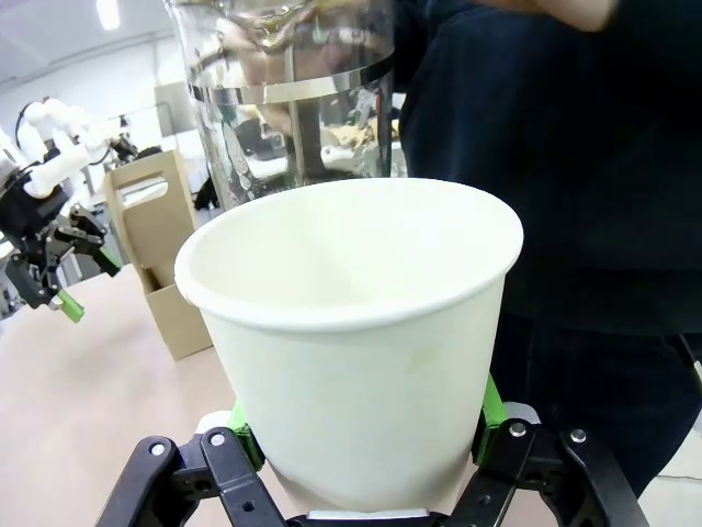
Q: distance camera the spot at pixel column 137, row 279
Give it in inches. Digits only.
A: 26.7
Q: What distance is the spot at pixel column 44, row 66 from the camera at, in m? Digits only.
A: 3.939
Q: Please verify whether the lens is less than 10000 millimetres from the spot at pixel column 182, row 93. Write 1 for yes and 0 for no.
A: 1
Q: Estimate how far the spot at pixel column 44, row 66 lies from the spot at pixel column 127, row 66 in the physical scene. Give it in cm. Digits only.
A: 136.4
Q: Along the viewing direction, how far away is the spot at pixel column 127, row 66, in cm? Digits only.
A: 481.1
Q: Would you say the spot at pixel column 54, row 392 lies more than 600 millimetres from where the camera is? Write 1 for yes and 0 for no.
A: 0
